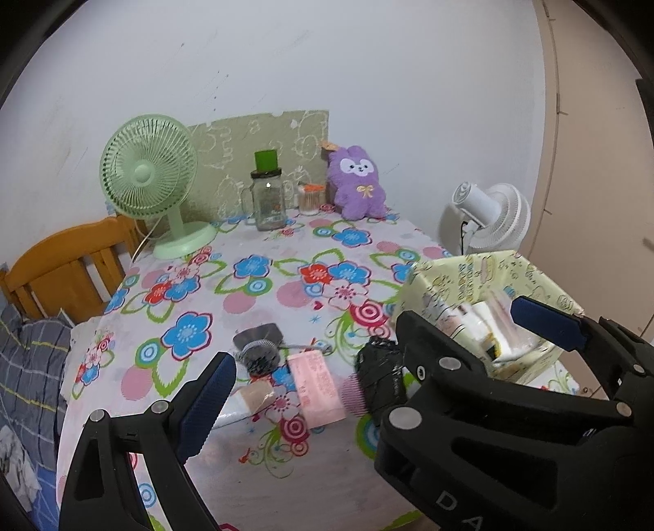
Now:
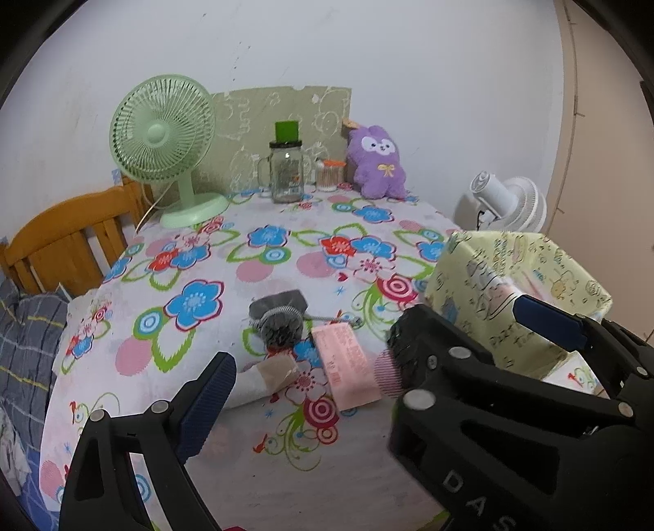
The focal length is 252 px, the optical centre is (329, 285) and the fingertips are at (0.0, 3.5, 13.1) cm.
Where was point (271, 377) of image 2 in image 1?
[252, 401]
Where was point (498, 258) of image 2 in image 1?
[464, 280]
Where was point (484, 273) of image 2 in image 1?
[436, 305]
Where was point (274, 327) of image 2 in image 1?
[253, 358]
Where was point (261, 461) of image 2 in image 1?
[245, 470]
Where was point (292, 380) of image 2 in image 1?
[270, 403]
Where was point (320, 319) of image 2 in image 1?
[295, 347]
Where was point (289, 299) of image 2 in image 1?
[265, 332]
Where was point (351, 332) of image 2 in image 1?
[322, 358]
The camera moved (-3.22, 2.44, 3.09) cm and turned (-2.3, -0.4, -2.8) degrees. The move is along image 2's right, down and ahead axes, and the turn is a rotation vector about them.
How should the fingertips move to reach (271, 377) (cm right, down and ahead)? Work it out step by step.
Match in image 1: (252, 401)
Lens distortion: too large to triangulate
Depth by eye ≈ 20.0 cm
Right of the camera ≈ -4.9 cm
Down from the camera ≈ 7.8 cm
Offset = (right, down, depth) - fingertips = (-4.9, 7.8, 20.0) - (0.0, 3.5, 13.1) = (-4.9, 4.3, 6.9) cm
If I closed now, would that point be between the fingertips? no
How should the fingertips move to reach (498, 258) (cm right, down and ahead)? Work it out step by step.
Match in image 1: (464, 280)
Lens distortion: too large to triangulate
Depth by eye ≈ 25.9 cm
Right of the camera ≈ 20.8 cm
Down from the camera ≈ -3.4 cm
Offset = (right, down, depth) - fingertips = (20.8, -3.4, 25.9) - (0.0, 3.5, 13.1) = (20.8, -6.9, 12.8) cm
If I closed now, would that point be between the fingertips? no
